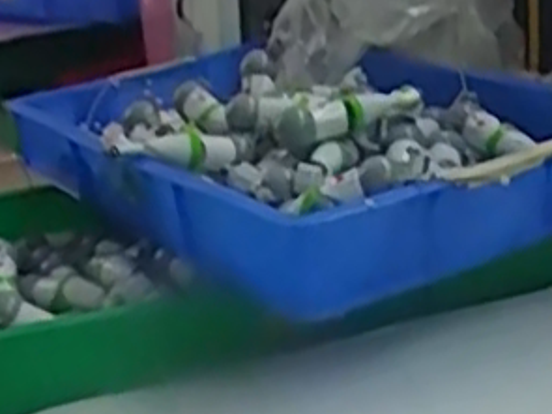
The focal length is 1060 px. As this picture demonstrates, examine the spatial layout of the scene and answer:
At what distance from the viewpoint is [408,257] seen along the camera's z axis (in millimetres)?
787

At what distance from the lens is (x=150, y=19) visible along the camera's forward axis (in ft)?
5.045

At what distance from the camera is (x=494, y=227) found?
815mm

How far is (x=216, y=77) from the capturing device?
130.8 cm

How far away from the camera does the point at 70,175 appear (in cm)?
104.0

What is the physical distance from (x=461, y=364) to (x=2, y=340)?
0.337 meters

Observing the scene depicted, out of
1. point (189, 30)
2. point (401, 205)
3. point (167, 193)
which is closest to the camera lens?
point (401, 205)

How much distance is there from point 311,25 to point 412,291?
1.323ft

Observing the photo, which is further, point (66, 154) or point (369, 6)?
point (369, 6)

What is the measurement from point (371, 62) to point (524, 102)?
19.2 cm

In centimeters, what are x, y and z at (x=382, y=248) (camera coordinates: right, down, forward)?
(7.6, 3.0, 76.6)

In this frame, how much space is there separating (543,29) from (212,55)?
404 millimetres

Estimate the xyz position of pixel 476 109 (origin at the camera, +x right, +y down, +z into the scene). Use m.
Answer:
(0.182, -0.089, 0.980)

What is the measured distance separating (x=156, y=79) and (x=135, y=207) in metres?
0.313

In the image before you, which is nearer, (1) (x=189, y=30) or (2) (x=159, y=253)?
(2) (x=159, y=253)

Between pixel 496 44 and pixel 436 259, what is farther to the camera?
pixel 496 44

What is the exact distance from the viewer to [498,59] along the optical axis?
113.8 cm

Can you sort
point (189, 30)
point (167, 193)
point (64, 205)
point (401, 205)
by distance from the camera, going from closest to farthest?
point (401, 205), point (167, 193), point (64, 205), point (189, 30)

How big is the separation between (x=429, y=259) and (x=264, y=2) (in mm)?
618

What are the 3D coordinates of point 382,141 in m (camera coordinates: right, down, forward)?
(0.093, -0.057, 0.935)

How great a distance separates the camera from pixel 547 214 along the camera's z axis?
84.0 cm

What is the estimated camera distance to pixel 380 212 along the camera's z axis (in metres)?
0.742

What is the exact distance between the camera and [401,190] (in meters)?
0.745
